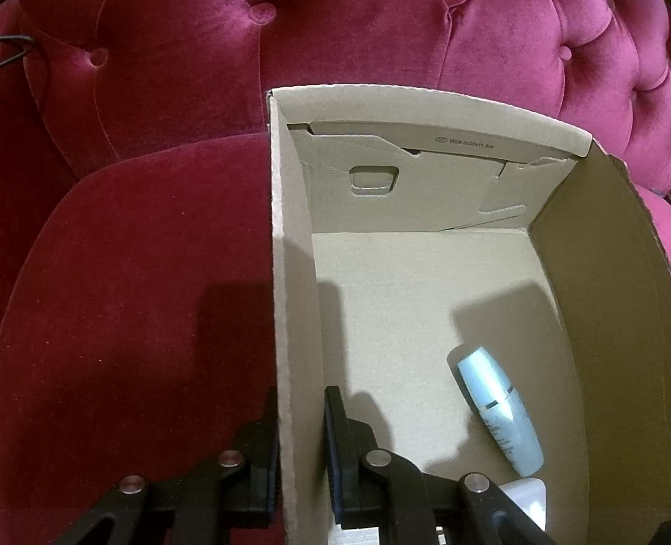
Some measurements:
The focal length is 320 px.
Operator: Which of these two is further from the camera: the spot at [200, 485], the spot at [513, 338]?
Robot: the spot at [513, 338]
Operator: If you measured from the camera, would the spot at [182, 172] or the spot at [471, 132] be closer?
Robot: the spot at [471, 132]
Operator: Find which of the spot at [294, 353] and the spot at [358, 385] lies farther from the camera.
Robot: the spot at [358, 385]
Operator: What distance is the spot at [370, 274] from the camera at? Report lengths in cm.
Robot: 21.8 centimetres
